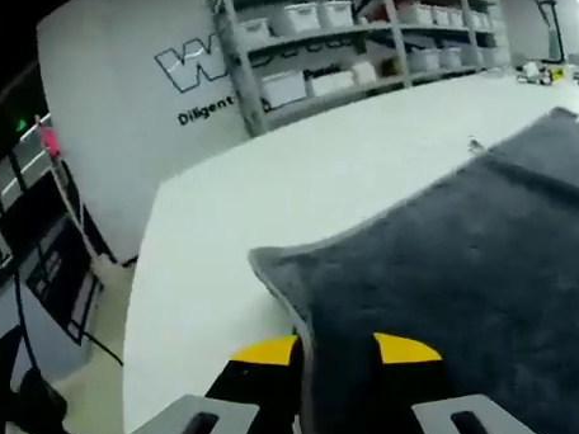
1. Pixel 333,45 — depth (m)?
2.416
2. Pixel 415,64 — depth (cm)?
253.9
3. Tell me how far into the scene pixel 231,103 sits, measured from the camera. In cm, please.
229.2
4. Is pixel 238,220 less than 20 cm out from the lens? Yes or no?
No
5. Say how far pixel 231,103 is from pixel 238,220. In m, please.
2.255
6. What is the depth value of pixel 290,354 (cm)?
9.4
